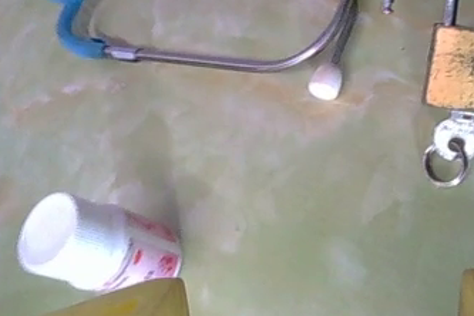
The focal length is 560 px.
**Question:** Horizontally in the camera view, the space between the key near <451, 145> and the small white cylinder near <88, 242> lies on which side of the key near <451, 145>, right or left?
**Answer:** left

**Question:** If only the left half of the picture were blacked out, would the key near <451, 145> be mostly blacked out too?
**Answer:** no

